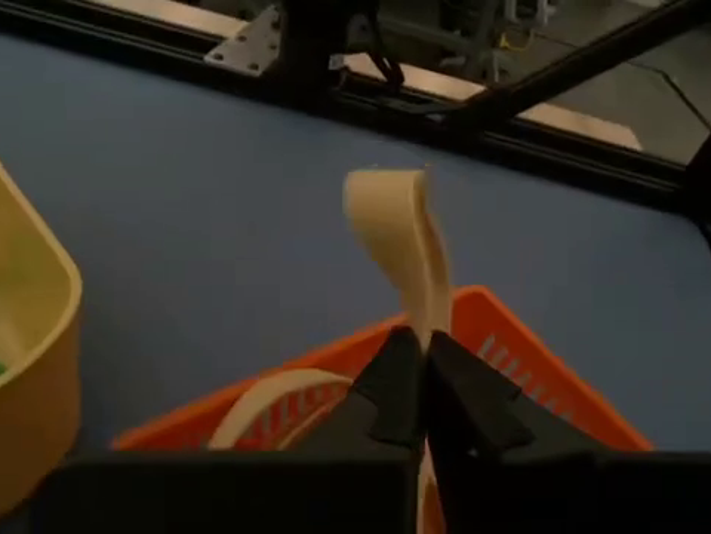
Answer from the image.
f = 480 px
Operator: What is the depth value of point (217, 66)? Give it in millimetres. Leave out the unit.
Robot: 418
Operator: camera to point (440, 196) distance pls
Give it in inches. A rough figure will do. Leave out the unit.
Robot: 14
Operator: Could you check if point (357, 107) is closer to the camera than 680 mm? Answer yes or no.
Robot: yes
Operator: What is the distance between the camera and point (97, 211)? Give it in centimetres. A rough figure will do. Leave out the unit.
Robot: 29
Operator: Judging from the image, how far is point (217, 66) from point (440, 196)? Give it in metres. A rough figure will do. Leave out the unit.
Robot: 0.23
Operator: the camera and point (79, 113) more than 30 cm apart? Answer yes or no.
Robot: yes
